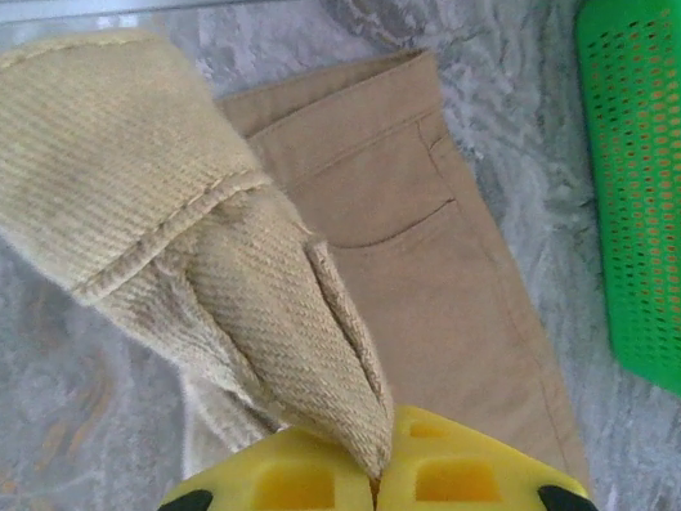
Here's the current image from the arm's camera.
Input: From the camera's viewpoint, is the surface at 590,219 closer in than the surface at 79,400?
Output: no
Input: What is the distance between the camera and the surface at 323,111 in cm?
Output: 27.7 cm
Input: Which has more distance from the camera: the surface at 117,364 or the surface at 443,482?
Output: the surface at 117,364
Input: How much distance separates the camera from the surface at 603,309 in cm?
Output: 40.7 cm
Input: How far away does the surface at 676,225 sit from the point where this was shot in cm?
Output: 31.5 cm
